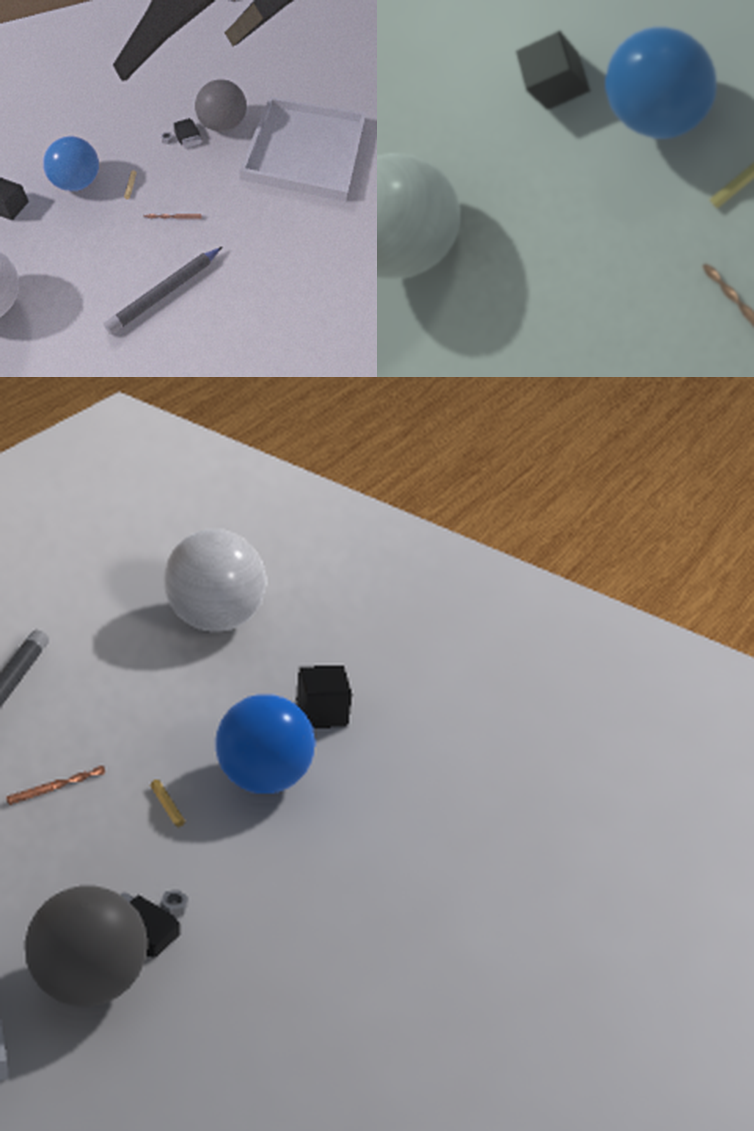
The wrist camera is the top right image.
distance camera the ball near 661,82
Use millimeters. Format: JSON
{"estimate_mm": 312}

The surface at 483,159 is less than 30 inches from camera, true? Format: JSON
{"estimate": true}

